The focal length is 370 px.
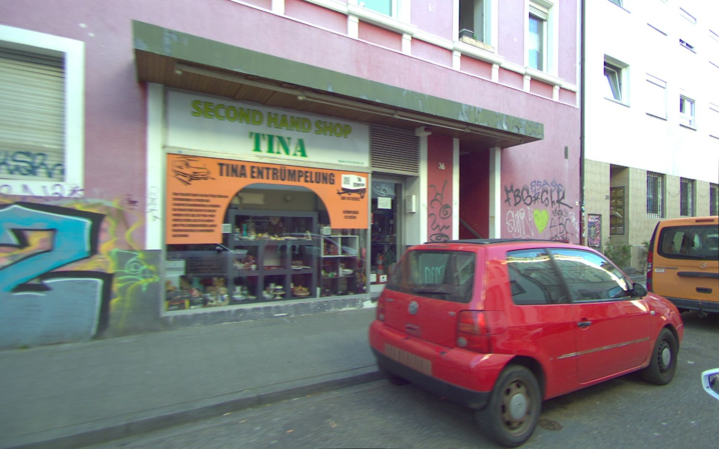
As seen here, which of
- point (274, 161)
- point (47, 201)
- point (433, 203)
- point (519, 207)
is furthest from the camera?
point (519, 207)

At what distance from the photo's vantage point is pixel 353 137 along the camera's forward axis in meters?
6.47

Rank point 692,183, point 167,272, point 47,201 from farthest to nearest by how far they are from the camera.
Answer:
point 692,183
point 167,272
point 47,201

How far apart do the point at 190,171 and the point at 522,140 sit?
6736 mm

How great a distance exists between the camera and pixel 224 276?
5.51 m

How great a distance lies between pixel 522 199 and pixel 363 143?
176 inches

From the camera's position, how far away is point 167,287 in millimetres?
5062

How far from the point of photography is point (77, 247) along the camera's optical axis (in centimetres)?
446

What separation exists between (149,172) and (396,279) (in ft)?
11.8

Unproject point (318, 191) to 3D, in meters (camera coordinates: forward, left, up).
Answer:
(6.13, 0.72, 0.57)

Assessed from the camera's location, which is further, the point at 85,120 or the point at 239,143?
the point at 239,143

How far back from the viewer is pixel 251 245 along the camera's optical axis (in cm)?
587

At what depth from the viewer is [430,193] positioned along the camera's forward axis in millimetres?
7300

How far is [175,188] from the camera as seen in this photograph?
506 centimetres

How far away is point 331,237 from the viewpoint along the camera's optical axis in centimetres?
663

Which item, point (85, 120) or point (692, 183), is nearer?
point (85, 120)

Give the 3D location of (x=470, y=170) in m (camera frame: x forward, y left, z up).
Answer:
(8.73, -2.55, 1.28)

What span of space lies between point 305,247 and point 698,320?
6902 millimetres

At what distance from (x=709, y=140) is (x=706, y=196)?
225 cm

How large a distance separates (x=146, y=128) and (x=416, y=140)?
4541 mm

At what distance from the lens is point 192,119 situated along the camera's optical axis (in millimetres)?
5196

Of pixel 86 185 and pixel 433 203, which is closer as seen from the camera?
pixel 86 185

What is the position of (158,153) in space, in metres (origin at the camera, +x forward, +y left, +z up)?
(4.94, 2.72, 0.95)
